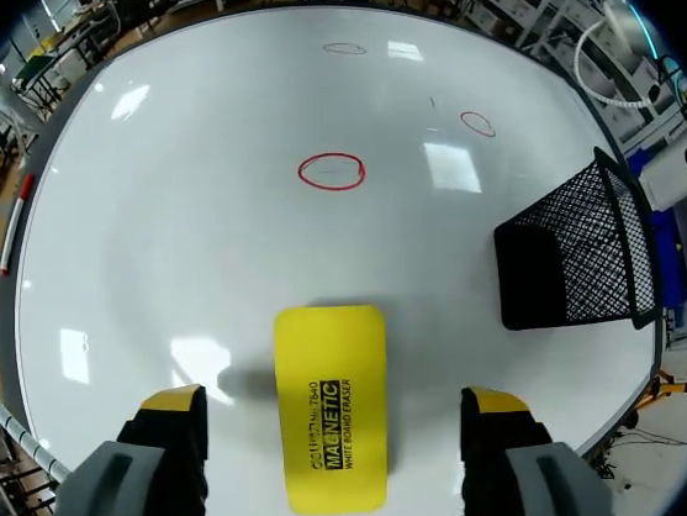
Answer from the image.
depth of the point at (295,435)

9.4 cm

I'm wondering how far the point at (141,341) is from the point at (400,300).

16.1 cm

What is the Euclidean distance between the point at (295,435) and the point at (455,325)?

10.7 cm

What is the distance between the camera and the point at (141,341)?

11.9 cm

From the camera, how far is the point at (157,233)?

13.8 cm

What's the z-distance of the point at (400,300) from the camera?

14.1 cm

